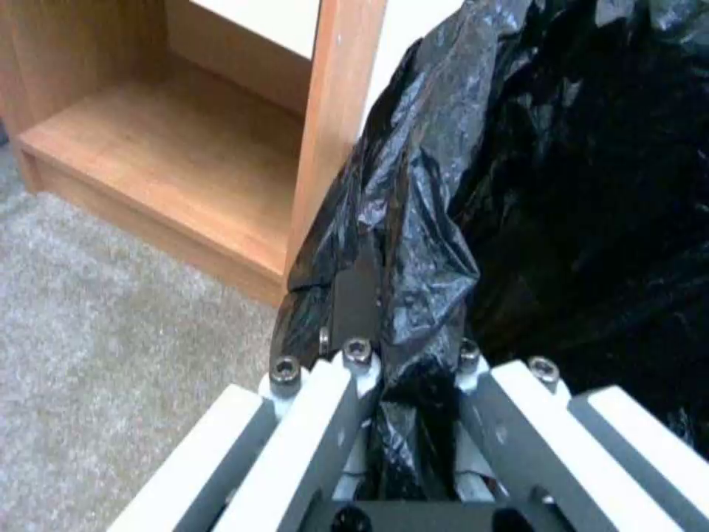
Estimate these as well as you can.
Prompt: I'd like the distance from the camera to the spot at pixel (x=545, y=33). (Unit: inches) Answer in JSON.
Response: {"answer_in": 6.0}

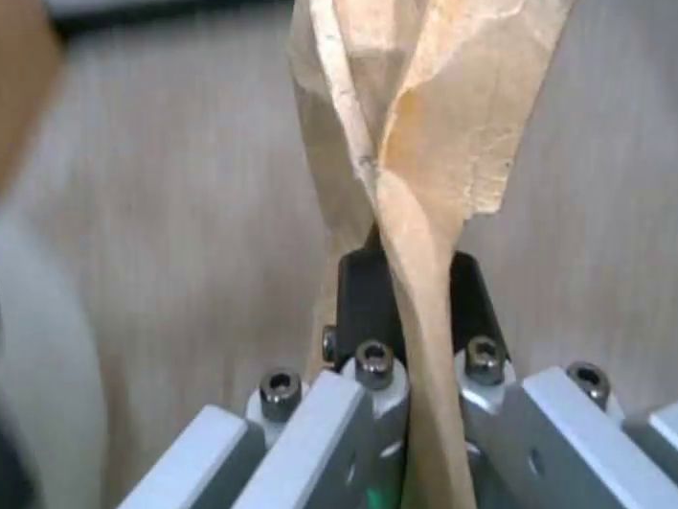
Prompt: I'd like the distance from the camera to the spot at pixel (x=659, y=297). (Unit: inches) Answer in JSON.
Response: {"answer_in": 14.0}

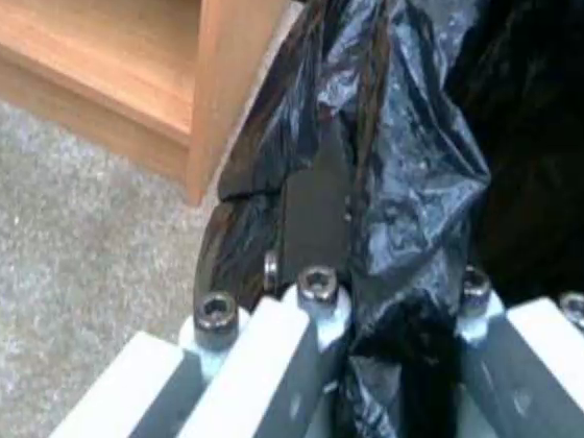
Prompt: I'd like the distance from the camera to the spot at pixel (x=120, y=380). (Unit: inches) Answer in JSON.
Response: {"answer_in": 3.2}

